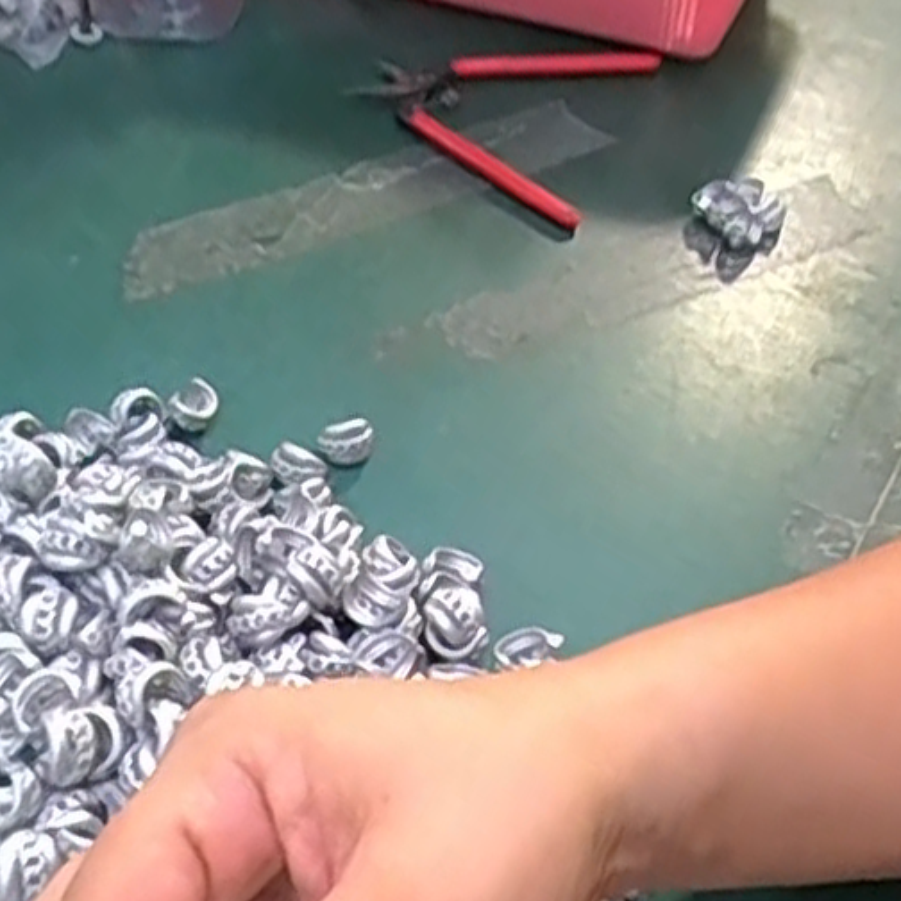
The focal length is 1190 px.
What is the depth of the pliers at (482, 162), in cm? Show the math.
Edges: (378, 67), (661, 67)
Actual size across the view ≈ 13.0 cm
Apparent size = 661 − 378 = 283 px
Distance from the camera = focal length × actual size ÷ apparent size = 1190 × 13.0 ÷ 283 = 54.7 cm
